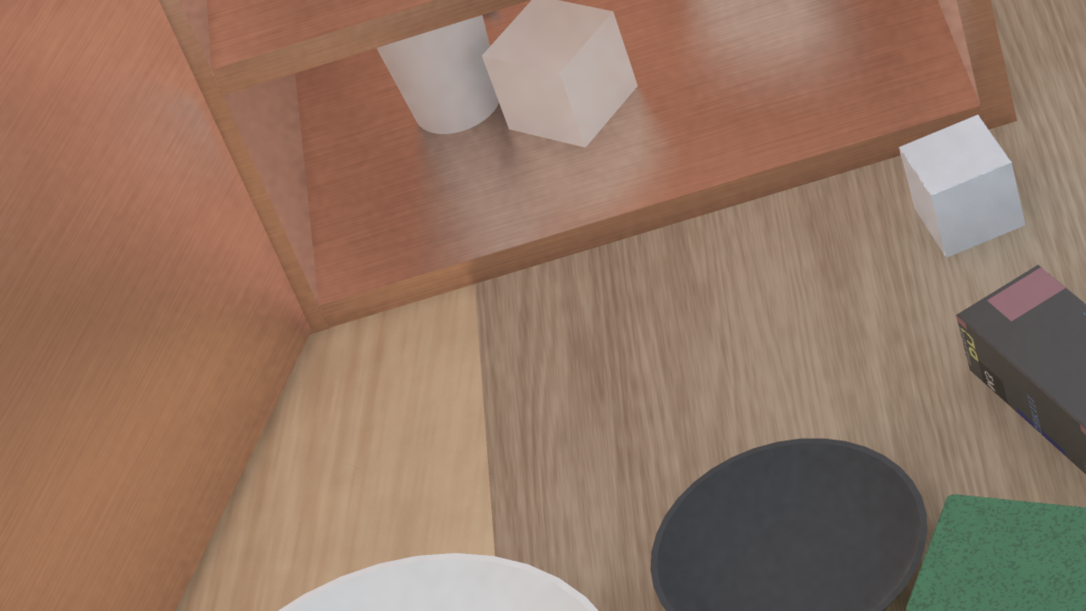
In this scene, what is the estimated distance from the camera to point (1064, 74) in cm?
142.2

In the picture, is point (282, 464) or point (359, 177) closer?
point (282, 464)

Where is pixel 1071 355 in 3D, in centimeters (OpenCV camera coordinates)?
(22.7, 2.1, 123.1)

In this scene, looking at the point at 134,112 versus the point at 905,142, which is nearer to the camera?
the point at 134,112

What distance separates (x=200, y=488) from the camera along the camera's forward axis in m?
1.34

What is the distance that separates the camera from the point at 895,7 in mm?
1472

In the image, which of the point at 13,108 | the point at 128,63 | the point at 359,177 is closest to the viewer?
the point at 13,108

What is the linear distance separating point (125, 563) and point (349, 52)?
0.26 meters

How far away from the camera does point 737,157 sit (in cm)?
142.1

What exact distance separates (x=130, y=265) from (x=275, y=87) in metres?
0.24

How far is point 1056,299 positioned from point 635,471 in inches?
8.08

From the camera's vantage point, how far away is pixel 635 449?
1316 mm

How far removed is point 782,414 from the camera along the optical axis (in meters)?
1.31

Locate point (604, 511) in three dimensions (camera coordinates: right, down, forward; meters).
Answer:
(0.028, 0.093, 1.293)

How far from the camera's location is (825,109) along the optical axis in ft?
4.69

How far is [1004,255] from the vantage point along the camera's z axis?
1.34 m

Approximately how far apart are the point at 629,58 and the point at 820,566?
37.3cm
